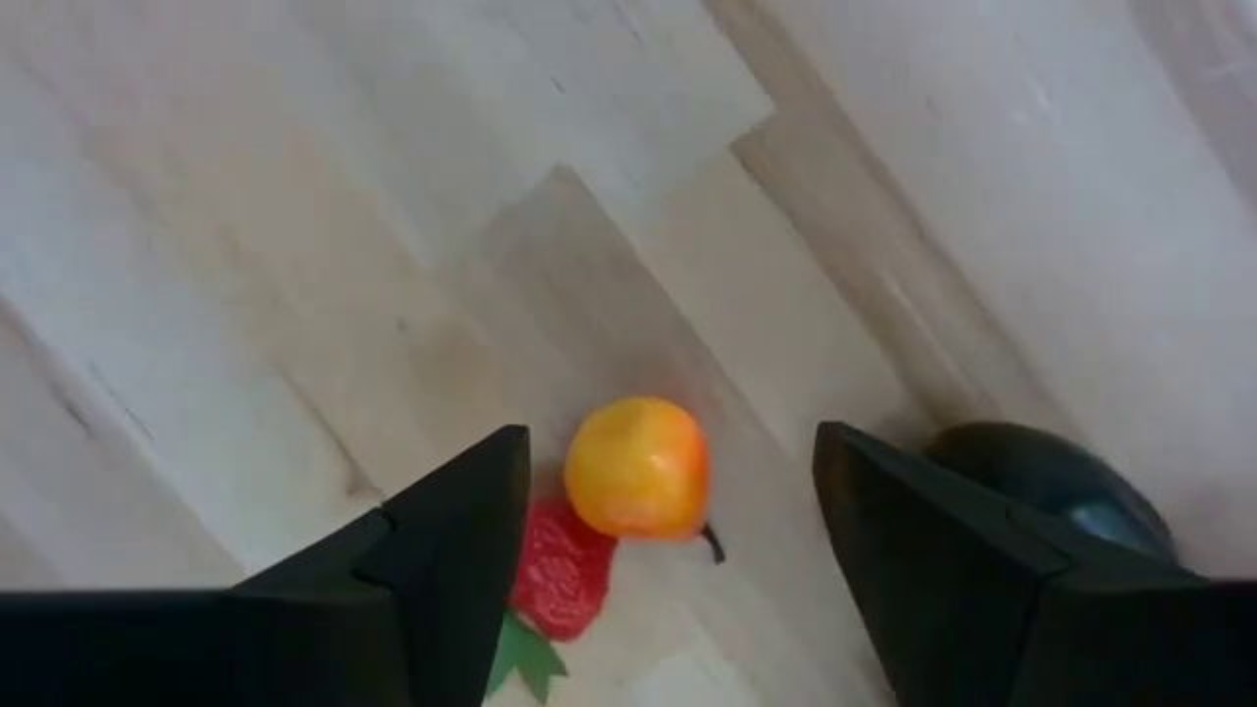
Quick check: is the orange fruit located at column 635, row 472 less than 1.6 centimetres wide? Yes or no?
No
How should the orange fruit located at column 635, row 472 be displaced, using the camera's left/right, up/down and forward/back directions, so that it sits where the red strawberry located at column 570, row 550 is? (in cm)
left 1.4, down 1.8, forward 0.8
